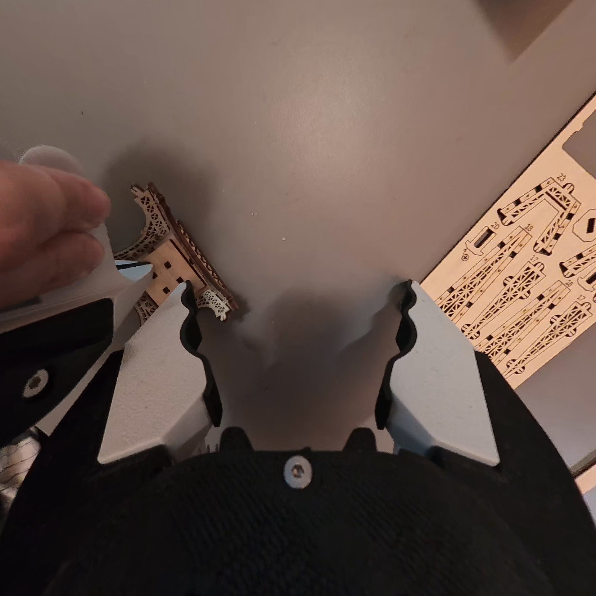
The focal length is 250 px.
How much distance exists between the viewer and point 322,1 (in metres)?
0.12

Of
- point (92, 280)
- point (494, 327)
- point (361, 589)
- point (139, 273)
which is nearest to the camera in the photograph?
point (361, 589)

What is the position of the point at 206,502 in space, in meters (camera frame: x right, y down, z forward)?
(-0.017, 0.037, 0.045)

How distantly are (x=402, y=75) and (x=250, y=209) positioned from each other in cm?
9.9

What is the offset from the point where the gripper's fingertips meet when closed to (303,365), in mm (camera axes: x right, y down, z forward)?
(4, 59, 13)

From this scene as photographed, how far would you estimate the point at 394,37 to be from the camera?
0.12 metres

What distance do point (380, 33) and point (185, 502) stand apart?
0.611 ft

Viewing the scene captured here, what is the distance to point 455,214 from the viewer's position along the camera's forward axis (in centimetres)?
13.6

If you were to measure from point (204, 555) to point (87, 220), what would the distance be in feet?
0.31

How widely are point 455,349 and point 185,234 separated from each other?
0.14 metres

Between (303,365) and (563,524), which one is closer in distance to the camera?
(563,524)

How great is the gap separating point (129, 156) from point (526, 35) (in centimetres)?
20.3

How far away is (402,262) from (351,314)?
0.04 meters

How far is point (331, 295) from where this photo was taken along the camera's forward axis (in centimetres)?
15.2

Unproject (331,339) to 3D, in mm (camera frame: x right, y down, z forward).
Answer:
(21, 27, 159)

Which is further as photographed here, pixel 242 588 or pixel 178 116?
pixel 178 116

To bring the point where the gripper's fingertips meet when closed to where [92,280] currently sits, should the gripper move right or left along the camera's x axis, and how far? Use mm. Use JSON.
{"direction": "left", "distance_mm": 71}

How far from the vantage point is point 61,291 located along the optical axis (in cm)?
7.6

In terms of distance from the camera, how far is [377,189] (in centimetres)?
13.5

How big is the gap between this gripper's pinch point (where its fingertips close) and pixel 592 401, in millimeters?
201

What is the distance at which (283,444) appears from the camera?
182 millimetres

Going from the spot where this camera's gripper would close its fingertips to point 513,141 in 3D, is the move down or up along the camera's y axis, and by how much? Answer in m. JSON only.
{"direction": "up", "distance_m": 0.064}

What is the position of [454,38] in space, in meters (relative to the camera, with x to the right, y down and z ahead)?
(0.072, -0.120, 0.116)

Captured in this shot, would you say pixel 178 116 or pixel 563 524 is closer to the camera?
pixel 563 524

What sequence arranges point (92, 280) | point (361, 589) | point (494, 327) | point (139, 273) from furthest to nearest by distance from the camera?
point (494, 327) → point (139, 273) → point (92, 280) → point (361, 589)

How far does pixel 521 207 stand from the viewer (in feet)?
0.43

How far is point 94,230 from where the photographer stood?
0.09 metres
